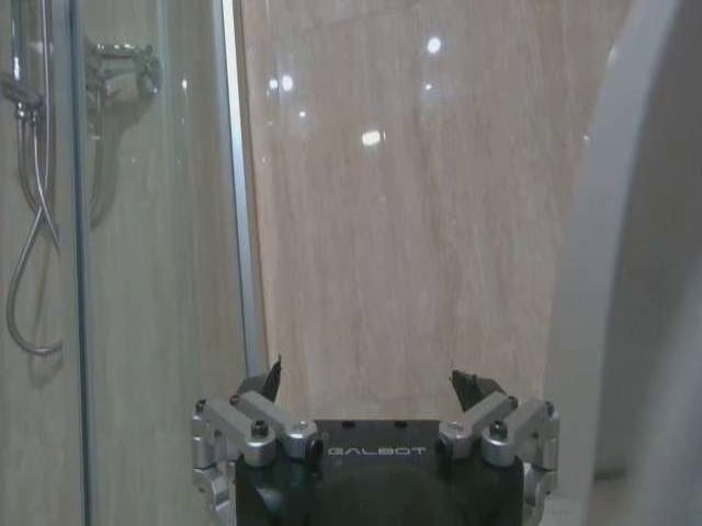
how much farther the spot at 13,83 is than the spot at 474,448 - 54.6 cm.
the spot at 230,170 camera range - 67.1 cm.
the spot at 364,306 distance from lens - 67.8 cm.
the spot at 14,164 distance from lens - 71.5 cm.
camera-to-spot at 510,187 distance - 66.4 cm.
